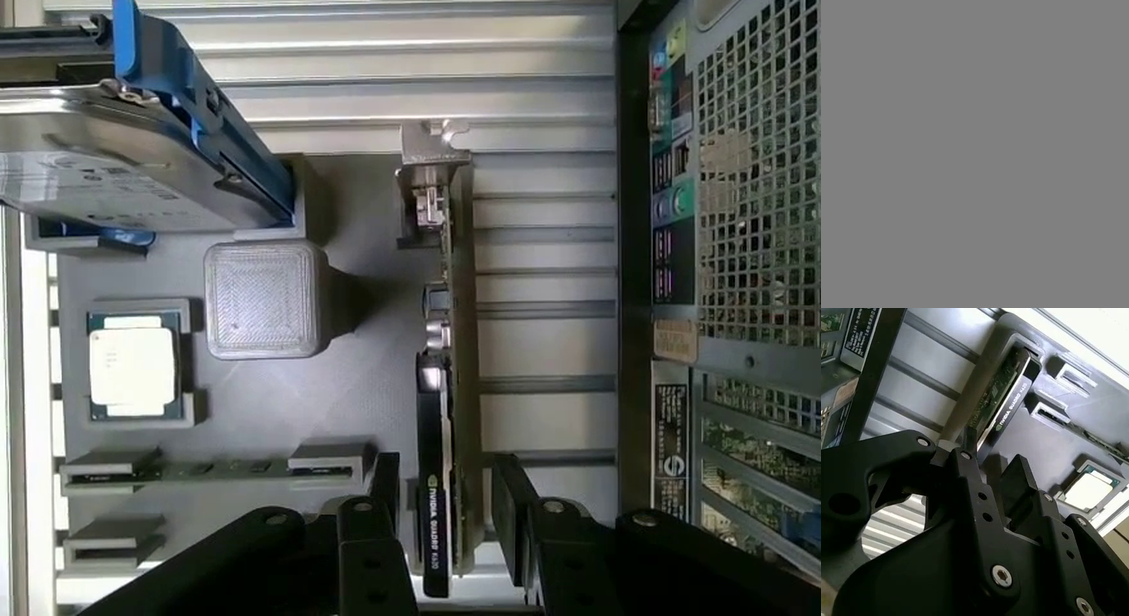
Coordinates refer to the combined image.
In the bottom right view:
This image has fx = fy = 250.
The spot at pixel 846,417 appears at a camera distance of 9.2 in.
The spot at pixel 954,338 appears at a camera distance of 8.5 in.
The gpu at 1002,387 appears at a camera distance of 6.6 in.
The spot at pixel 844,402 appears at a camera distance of 8.2 in.
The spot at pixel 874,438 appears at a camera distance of 3.7 in.
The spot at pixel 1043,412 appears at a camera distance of 8.8 in.
